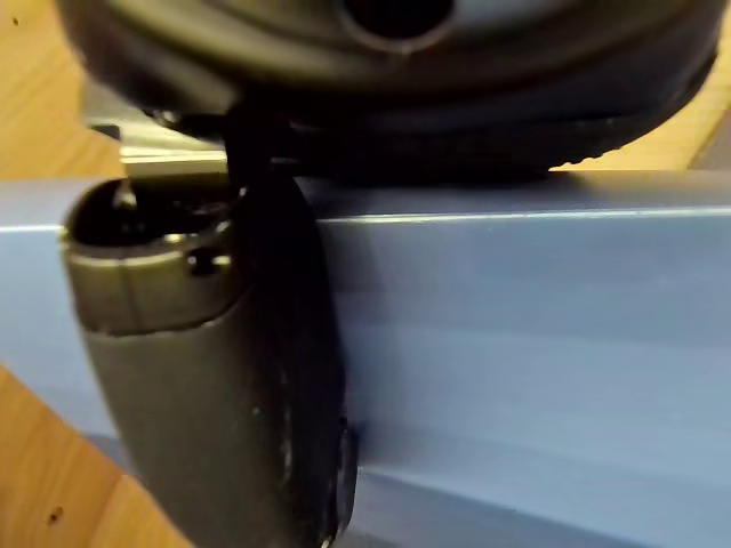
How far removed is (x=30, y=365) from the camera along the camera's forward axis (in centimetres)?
10.1

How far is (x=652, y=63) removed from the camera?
4.5 cm

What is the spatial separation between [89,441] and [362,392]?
10.7 centimetres

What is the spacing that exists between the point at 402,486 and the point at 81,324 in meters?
0.094

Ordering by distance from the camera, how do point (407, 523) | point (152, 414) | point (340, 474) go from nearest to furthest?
point (152, 414), point (340, 474), point (407, 523)

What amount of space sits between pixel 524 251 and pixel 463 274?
0.011 meters

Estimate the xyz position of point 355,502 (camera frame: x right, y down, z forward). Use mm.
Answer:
(-6, 74, 114)

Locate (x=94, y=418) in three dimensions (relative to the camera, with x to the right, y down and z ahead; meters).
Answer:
(-0.091, 0.045, 0.111)

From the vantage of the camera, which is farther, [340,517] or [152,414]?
[340,517]

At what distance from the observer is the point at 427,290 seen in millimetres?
67

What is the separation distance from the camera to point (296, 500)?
0.210 ft

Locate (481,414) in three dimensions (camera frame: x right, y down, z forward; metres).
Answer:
(0.026, 0.032, 0.082)

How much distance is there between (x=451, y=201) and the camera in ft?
0.202

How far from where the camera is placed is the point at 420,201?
0.063 metres

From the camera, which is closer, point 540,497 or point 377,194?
point 377,194

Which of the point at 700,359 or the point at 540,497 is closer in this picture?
the point at 700,359

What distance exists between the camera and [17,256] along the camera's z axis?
0.257 ft

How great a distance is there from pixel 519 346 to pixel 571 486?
50 millimetres

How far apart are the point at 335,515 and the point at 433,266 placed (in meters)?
0.060

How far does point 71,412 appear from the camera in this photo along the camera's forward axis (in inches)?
4.38

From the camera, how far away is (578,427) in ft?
0.260

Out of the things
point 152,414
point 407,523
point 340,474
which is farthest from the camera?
point 407,523

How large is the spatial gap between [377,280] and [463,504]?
0.079m
